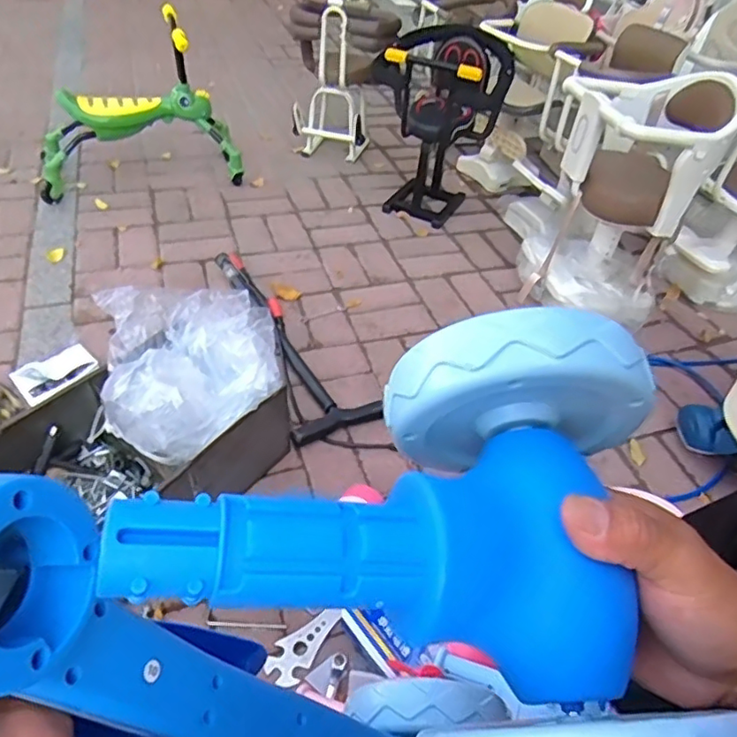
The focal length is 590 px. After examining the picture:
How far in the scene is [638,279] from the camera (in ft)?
4.597

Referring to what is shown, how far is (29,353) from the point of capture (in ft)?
3.890

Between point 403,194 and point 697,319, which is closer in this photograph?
point 697,319

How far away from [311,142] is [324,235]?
1.620 feet

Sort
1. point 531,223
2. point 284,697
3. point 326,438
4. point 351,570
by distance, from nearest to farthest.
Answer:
point 351,570
point 284,697
point 326,438
point 531,223

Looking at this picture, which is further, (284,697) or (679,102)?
(679,102)

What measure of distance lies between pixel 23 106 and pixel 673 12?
210.1 cm

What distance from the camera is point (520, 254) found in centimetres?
151.1

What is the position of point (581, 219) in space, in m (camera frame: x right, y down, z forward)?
(0.568, -0.396, 1.565)

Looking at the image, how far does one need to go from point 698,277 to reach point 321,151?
118.4cm

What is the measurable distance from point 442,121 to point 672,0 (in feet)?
3.034

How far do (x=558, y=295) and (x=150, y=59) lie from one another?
77.74 inches

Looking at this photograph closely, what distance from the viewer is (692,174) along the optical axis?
3.747 ft

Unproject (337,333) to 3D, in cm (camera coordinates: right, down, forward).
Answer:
(-7.1, -7.9, 132.8)

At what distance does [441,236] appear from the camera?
1657mm

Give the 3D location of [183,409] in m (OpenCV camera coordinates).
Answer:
(-0.257, 0.057, 0.816)

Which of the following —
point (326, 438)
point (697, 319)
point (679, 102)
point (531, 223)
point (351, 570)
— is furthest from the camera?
point (531, 223)

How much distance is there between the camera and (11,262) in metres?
1.373

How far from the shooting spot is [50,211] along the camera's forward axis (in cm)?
151.9

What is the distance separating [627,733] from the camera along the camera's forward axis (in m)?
0.206

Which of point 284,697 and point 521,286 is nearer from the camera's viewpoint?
point 284,697

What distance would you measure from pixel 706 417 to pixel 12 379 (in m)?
1.318

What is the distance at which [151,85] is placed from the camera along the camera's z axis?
215.0 cm
